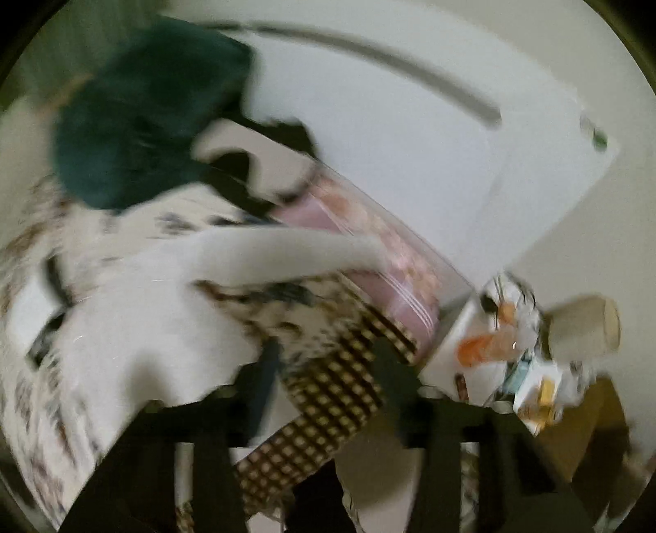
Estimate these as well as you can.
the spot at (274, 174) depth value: 574 mm
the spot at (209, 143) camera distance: 605 mm
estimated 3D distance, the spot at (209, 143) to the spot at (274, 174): 258 mm
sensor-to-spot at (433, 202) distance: 520 mm
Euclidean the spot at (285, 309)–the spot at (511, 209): 503 mm
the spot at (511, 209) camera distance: 395 mm
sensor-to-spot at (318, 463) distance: 379 mm
